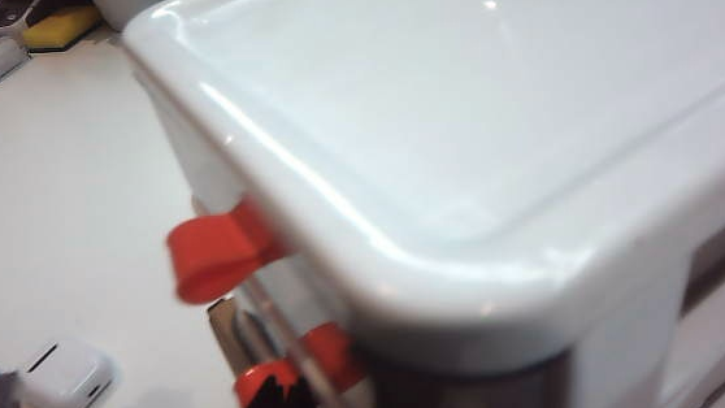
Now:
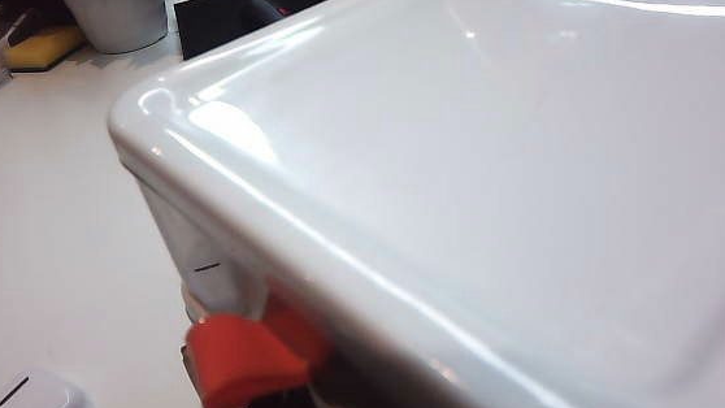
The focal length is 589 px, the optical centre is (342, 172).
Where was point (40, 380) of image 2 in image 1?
[69, 347]
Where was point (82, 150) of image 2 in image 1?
[102, 127]
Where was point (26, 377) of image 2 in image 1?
[55, 345]
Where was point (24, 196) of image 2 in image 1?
[46, 173]
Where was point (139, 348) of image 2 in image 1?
[164, 317]
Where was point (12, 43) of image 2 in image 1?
[30, 23]
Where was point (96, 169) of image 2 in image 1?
[116, 145]
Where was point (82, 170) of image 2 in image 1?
[102, 147]
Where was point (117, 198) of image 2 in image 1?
[138, 173]
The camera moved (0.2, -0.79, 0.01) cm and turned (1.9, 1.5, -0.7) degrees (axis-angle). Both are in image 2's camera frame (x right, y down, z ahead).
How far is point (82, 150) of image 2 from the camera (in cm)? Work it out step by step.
Match in image 1: (102, 127)
Lens distortion: small
Without the rotation = (102, 127) rotated by (-1.9, -1.5, 0.7) degrees = (85, 143)
Shift in y = 143 - 150 = -7 px, too small to triangulate
Depth by eye ≈ 66.7 cm
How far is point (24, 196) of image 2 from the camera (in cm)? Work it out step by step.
Match in image 1: (46, 173)
Lens distortion: small
Without the rotation = (46, 173) rotated by (-1.9, -1.5, 0.7) degrees = (26, 189)
Shift in y = 189 - 196 = -7 px, too small to triangulate
Depth by eye ≈ 60.1 cm
